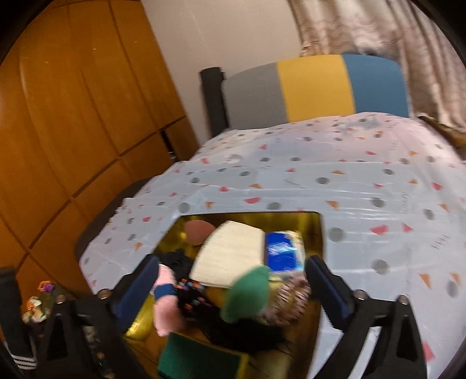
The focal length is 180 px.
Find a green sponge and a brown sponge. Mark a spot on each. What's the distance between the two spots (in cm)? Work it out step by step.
Green sponge: at (247, 294), depth ~ 15.1 cm
Brown sponge: at (197, 230), depth ~ 31.2 cm
Offset across the image ~ 8.4 cm
Depth offset = 31.2 - 15.1 = 16.1 cm
Distance = sqrt(offset across the image**2 + depth offset**2) = sqrt(8.4**2 + 16.1**2) = 18.2 cm
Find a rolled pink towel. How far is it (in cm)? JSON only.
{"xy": [164, 303], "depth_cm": 21.1}
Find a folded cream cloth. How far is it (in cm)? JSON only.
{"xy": [233, 253], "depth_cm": 24.4}
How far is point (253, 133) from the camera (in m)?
0.79
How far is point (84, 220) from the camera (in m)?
0.70
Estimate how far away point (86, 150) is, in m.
0.69
